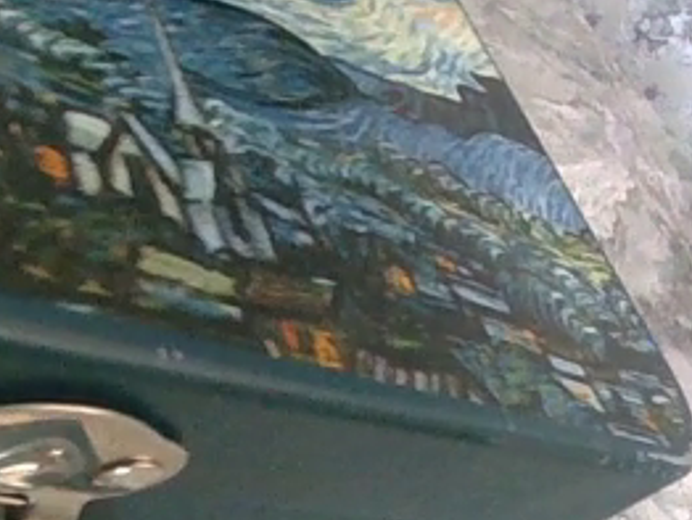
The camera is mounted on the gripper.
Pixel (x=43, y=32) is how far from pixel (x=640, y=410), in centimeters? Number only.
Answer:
7.4
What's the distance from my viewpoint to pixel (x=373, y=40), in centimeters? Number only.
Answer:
12.7
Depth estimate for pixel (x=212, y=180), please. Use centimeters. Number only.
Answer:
8.4
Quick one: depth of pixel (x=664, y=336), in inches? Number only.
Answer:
15.4
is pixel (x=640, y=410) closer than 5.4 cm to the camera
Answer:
no
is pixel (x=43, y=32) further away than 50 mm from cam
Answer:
yes
